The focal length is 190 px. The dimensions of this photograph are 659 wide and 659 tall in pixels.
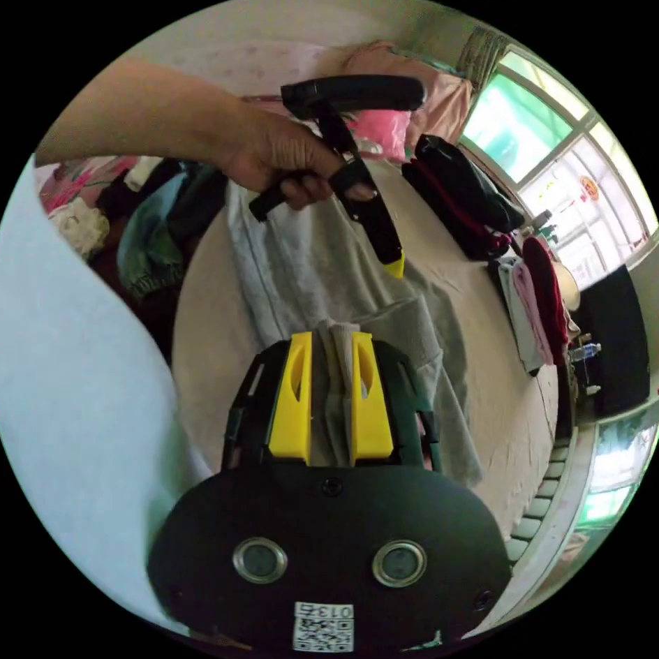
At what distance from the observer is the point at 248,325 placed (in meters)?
0.240

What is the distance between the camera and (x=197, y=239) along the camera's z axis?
32.5 cm

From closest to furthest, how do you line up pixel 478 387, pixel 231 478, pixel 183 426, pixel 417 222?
pixel 231 478 → pixel 183 426 → pixel 478 387 → pixel 417 222

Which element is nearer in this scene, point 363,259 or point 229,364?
point 229,364

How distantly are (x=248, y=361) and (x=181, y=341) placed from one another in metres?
0.102

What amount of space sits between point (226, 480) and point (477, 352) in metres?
0.497

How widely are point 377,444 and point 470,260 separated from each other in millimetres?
656

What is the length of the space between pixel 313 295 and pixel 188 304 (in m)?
0.181

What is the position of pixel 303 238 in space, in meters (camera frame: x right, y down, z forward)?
(-0.040, -0.140, 0.282)

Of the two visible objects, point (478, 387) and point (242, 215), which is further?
point (478, 387)

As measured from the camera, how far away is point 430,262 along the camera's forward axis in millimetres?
411

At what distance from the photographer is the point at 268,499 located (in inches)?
1.55

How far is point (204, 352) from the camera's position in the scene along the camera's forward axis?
22.4 cm

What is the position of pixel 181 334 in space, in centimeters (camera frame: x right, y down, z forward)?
(-20.2, 0.4, 22.2)

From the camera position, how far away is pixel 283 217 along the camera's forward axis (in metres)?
0.275

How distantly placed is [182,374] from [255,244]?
0.660ft

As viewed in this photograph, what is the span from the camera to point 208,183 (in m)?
0.307

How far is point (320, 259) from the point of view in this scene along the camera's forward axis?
0.286 meters

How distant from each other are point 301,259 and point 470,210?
53.9cm

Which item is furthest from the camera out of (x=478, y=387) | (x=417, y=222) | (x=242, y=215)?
(x=417, y=222)

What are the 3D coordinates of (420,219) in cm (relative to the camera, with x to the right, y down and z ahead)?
(25.5, -31.1, 46.7)

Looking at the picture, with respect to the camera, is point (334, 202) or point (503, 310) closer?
point (334, 202)

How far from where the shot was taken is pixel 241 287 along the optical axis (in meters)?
0.241
